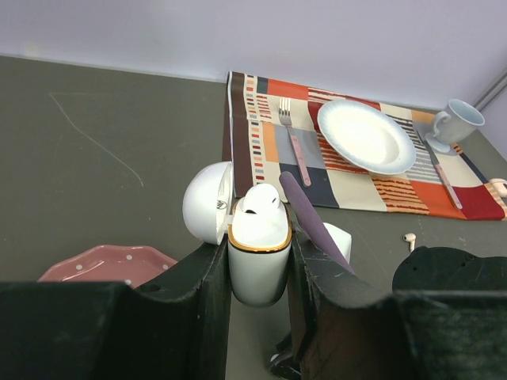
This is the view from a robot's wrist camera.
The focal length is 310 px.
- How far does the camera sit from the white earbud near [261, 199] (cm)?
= 12.1
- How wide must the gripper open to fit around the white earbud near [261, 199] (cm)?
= 1.4
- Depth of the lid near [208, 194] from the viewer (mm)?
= 102
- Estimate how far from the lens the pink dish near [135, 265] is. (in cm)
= 35.5
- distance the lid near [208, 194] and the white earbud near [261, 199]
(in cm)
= 2.6
